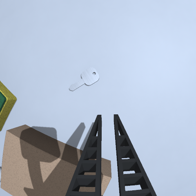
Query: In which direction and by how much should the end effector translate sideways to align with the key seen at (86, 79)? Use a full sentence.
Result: The off-center distance of the key seen at (86, 79) from the gripper centerline is 2.6 cm to the left.
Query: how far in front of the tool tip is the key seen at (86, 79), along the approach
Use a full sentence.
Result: The key seen at (86, 79) lies ahead of the gripper tips, along the gripper axis, by 6.8 cm.
